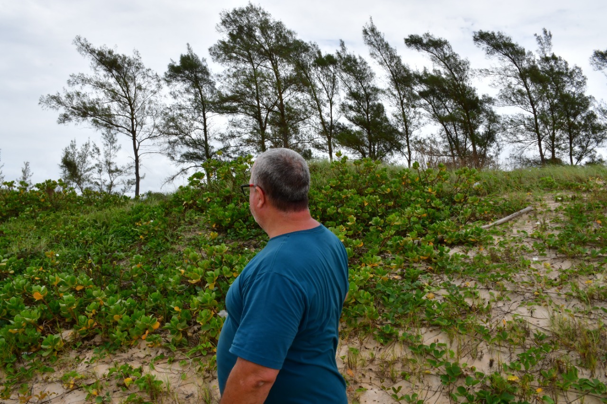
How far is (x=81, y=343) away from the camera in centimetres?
367

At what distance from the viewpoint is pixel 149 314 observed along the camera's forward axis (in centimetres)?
404

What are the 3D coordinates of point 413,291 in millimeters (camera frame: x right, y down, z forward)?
(1155, 943, 4129)

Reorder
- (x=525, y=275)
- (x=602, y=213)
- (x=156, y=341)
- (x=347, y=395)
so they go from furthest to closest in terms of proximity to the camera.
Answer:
1. (x=602, y=213)
2. (x=525, y=275)
3. (x=156, y=341)
4. (x=347, y=395)

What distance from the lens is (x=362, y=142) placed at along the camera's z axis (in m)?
23.7

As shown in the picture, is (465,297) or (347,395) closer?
(347,395)

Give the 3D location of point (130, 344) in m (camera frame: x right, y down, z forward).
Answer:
(-1.59, 1.31, 3.60)

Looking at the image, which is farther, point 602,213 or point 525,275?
point 602,213

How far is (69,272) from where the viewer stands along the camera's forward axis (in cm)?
531

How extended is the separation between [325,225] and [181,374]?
3.58 metres

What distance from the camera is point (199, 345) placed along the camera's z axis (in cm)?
339

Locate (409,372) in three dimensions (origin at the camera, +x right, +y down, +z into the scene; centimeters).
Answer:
(83, 134, 309)

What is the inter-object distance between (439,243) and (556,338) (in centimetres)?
224

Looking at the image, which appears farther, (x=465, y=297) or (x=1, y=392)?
(x=465, y=297)

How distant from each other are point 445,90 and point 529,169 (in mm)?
16721

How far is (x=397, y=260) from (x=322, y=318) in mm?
2846

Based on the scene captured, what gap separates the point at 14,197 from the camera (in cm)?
991

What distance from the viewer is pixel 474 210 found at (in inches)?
250

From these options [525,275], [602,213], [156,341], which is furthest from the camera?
[602,213]

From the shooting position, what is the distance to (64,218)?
27.9ft

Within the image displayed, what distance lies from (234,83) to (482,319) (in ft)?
62.8

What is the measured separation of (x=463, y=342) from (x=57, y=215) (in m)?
9.21

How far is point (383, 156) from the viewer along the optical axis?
75.3 feet
